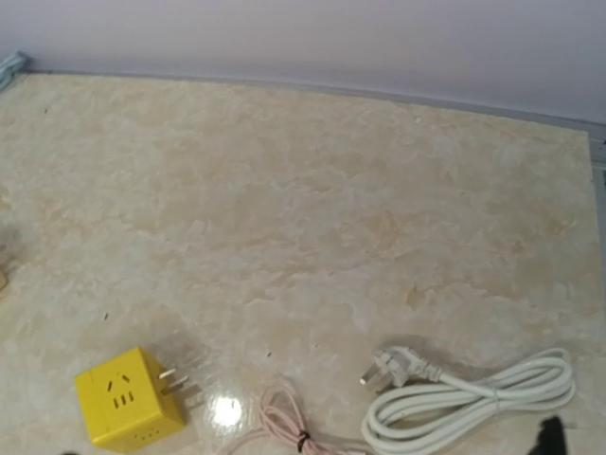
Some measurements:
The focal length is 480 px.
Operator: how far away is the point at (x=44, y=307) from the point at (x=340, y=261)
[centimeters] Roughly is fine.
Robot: 29 centimeters
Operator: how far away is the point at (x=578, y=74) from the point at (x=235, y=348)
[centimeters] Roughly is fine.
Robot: 45 centimeters
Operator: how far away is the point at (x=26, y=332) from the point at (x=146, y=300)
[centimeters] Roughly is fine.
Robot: 13 centimeters
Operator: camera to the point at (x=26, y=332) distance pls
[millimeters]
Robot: 428 millimeters
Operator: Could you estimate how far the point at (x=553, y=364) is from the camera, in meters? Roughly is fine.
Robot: 0.36 meters
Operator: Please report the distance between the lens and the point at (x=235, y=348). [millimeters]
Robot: 407 millimeters
